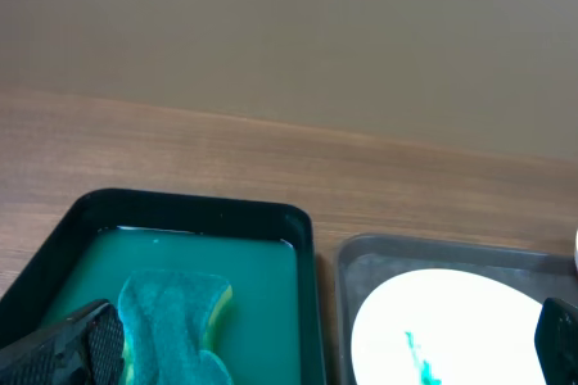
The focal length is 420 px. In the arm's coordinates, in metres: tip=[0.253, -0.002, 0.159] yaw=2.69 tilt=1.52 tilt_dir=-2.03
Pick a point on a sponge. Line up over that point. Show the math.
Sponge: pixel (176, 333)
Spot straight below the gripper: below the picture
Offset right in the picture ~ -0.066 m
Offset up in the picture ~ 0.100 m
Picture right, in the arm's axes = (cos(yaw), sin(yaw)) = (cos(2.69), sin(2.69)) = (-0.900, 0.436)
Picture up, in the arm's axes = (-sin(yaw), cos(yaw)) = (-0.436, -0.900)
Move = offset right * picture right + offset up * picture up = -0.066 * (-0.900, 0.436) + 0.100 * (-0.436, -0.900) = (0.016, -0.119) m
New position = tip + move = (0.253, -0.002) + (0.016, -0.119) = (0.269, -0.121) m
Length of the move = sqrt(0.016**2 + (-0.119)**2) = 0.120 m
Lined up before the move (within 0.02 m)? 0.120 >= 0.02, so no
